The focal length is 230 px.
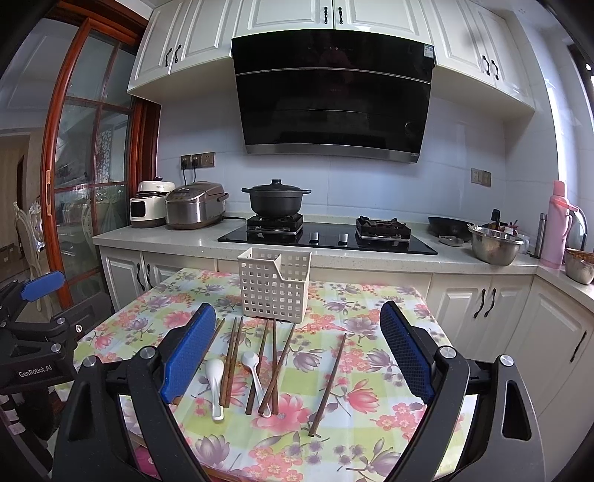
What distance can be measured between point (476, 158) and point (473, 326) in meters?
0.99

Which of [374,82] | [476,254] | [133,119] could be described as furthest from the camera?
[133,119]

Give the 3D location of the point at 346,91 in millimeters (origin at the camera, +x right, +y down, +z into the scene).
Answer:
(210, -679, 831)

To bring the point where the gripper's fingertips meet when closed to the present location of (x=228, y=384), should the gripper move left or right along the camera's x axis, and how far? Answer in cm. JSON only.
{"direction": "left", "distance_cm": 11.0}

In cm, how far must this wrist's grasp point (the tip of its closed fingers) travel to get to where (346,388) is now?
27.2

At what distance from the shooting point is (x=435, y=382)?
6.0 cm

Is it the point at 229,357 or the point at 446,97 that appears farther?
the point at 446,97

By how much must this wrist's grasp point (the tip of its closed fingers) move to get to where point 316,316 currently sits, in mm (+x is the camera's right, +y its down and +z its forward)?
(41, 132, 393)

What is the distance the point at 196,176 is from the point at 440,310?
4.782 feet

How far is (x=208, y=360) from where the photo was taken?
1.160 feet

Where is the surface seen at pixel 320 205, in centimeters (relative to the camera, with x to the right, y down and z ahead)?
(11.9, -21.8, 123.2)

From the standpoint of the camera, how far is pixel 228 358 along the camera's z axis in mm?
362

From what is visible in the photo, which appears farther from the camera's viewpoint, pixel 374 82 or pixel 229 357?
pixel 374 82

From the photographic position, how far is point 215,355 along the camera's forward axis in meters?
0.37

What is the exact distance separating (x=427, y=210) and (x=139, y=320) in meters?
1.38

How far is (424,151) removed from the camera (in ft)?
3.50

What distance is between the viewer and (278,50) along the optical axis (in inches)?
28.28

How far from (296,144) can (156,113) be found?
41.91 inches

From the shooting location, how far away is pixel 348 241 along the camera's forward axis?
843 millimetres

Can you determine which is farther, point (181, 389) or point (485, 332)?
point (485, 332)

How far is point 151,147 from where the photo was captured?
1.22 metres

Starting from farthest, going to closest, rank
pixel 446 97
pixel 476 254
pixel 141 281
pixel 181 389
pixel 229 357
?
pixel 446 97 → pixel 141 281 → pixel 476 254 → pixel 229 357 → pixel 181 389

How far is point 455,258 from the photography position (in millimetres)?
662

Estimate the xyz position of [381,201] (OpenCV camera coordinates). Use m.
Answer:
(0.449, -0.237, 1.179)

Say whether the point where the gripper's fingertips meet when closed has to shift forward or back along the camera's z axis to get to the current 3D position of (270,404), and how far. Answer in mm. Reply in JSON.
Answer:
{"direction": "forward", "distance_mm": 145}

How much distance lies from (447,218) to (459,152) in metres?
0.42

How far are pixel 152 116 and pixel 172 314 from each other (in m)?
1.45
